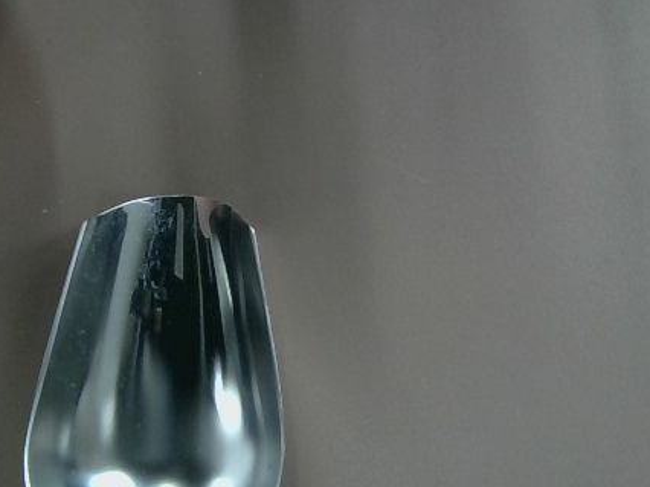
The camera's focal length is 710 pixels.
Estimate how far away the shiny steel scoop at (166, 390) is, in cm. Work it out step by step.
Physical span ≈ 9.3 cm
Endpoints: (37, 390), (278, 390)
Apparent span = 278 - 37 = 241 px
Distance = focal length · physical span / apparent span = 710 · 9.3 / 241 = 27.4 cm
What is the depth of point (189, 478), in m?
0.269
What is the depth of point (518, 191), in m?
0.299
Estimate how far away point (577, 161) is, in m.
0.299
